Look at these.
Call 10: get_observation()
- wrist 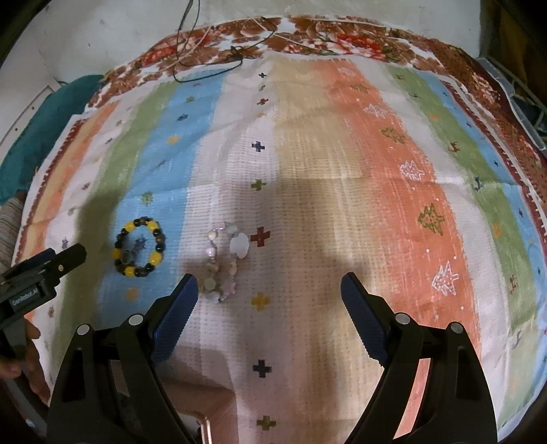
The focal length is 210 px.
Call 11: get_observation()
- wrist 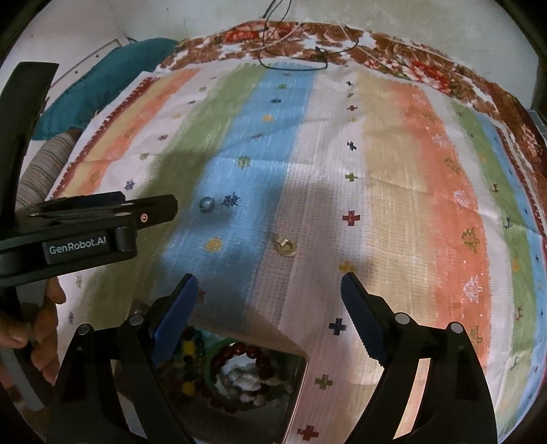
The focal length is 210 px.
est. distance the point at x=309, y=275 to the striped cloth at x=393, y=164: 0.197 m
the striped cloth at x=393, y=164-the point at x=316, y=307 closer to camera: the point at x=316, y=307
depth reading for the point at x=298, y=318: 0.180 m
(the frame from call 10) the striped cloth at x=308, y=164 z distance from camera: 0.227 m
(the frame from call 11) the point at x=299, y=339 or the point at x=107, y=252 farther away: the point at x=299, y=339
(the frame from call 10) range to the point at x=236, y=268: 0.181 m
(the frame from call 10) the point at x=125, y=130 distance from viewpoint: 0.324 m
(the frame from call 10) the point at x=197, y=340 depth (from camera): 0.154 m
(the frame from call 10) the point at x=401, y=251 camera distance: 0.175 m
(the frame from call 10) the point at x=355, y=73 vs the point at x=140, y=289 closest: the point at x=140, y=289
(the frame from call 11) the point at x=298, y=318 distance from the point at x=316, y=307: 0.019 m
